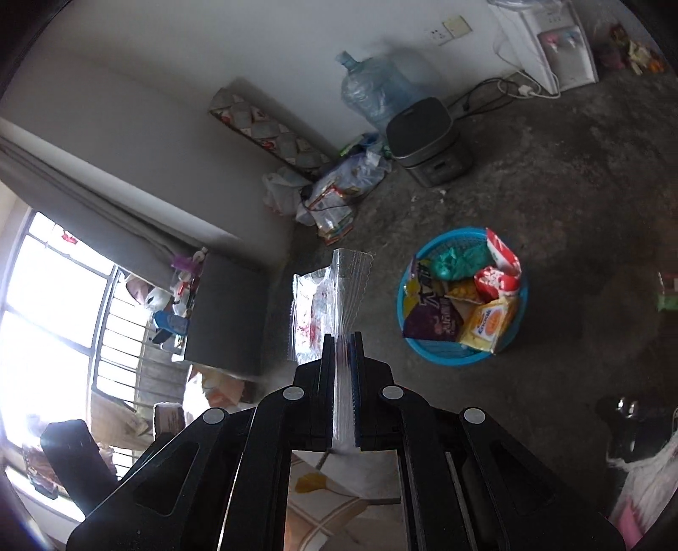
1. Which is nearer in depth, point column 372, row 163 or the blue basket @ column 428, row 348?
The blue basket @ column 428, row 348.
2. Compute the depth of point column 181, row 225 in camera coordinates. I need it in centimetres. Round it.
121 centimetres.
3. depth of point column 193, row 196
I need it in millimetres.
1096 millimetres.
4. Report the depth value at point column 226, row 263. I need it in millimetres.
1303 millimetres.
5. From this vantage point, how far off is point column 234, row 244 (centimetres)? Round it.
133 centimetres.
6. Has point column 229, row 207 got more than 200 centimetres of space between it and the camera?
No.
